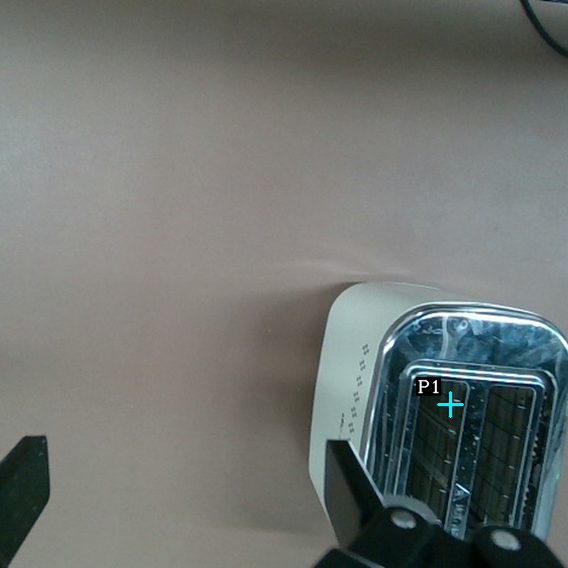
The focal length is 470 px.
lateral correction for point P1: right
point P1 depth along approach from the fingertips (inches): 7.7
